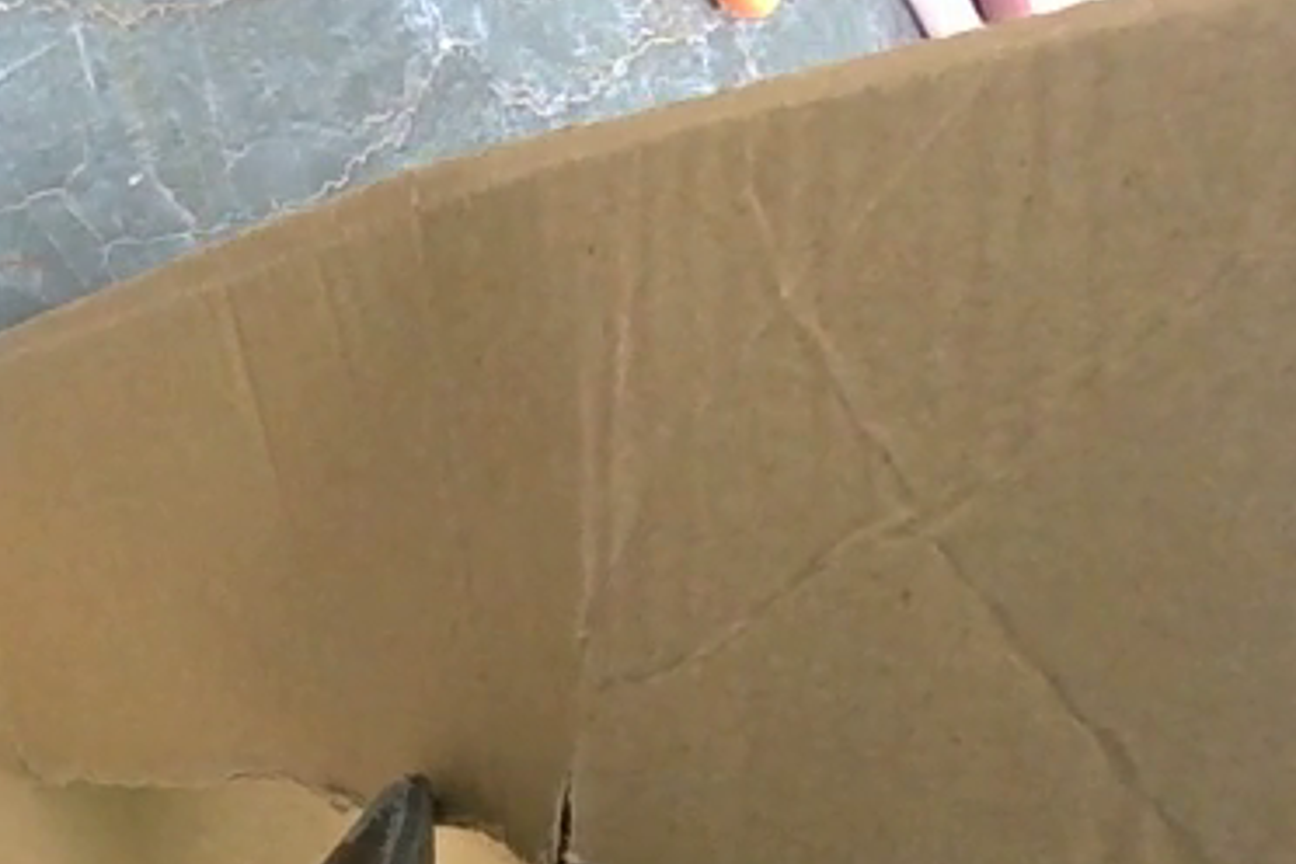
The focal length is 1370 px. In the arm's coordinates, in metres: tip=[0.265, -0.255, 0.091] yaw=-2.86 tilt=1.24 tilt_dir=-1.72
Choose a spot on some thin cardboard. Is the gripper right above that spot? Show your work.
Thin cardboard: at (949, 388)
Spot straight below the gripper: (63, 821)
Offset right in the image ≈ -0.022 m (as if seen from straight overhead; perspective puts the point's pixel right of the landing spot)
Offset up in the image ≈ 0.027 m
Image right, in the arm's axes = (cos(yaw), sin(yaw)) = (cos(-2.86), sin(-2.86)) = (-0.961, -0.278)
Image up, in the arm's axes = (-sin(yaw), cos(yaw)) = (0.278, -0.961)
Move = offset right * image right + offset up * image up = -0.022 * (-0.961, -0.278) + 0.027 * (0.278, -0.961) = (0.029, -0.020) m
New position = tip + move = (0.265, -0.255) + (0.029, -0.020) = (0.294, -0.275) m
Length of the move = sqrt(0.029^2 + (-0.020)^2) = 0.035 m
Lined up (within 0.02 m)? 0.035 >= 0.02, so no
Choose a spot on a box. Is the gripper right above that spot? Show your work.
Box: at (911, 499)
Spot straight below the gripper: (63, 821)
Offset right in the image ≈ -0.020 m (as if seen from straight overhead; perspective puts the point's pixel right of the landing spot)
Offset up in the image ≈ 0.020 m
Image right, in the arm's axes = (cos(yaw), sin(yaw)) = (cos(-2.86), sin(-2.86)) = (-0.961, -0.278)
Image up, in the arm's axes = (-sin(yaw), cos(yaw)) = (0.278, -0.961)
Move = offset right * image right + offset up * image up = -0.020 * (-0.961, -0.278) + 0.020 * (0.278, -0.961) = (0.025, -0.014) m
New position = tip + move = (0.265, -0.255) + (0.025, -0.014) = (0.290, -0.269) m
Length of the move = sqrt(0.025^2 + (-0.014)^2) = 0.029 m
Lined up (within 0.02 m)? 0.029 >= 0.02, so no
